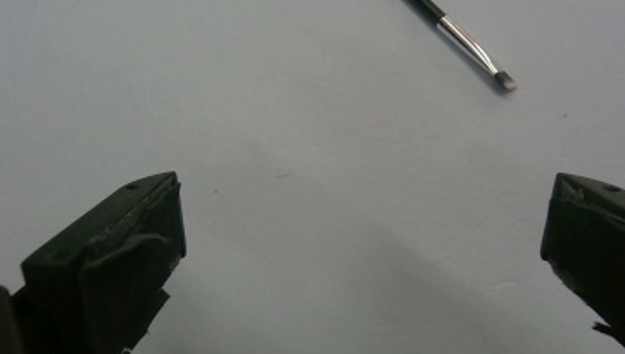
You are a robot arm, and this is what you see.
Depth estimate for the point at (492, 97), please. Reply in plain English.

Somewhere near 17.0 cm.

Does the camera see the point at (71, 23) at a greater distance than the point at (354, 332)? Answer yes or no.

yes

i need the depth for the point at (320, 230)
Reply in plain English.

Maybe 15.5 cm.

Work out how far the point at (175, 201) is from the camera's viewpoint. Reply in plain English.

I'd estimate 8.8 cm.

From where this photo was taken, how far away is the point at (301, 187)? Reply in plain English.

The camera is 16.2 cm from the point at (301, 187).

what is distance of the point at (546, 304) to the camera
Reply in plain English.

Approximately 13.7 cm.

